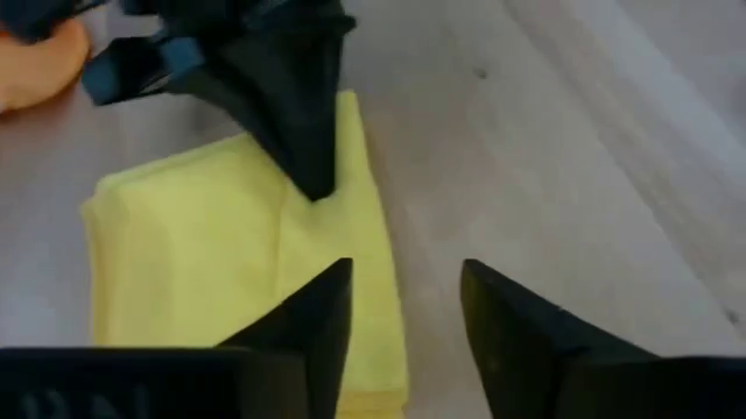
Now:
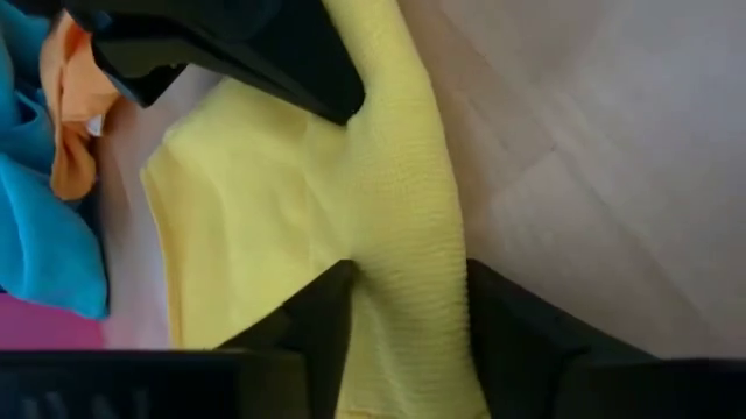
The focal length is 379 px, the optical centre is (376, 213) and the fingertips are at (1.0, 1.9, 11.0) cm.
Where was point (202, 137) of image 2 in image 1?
[170, 189]
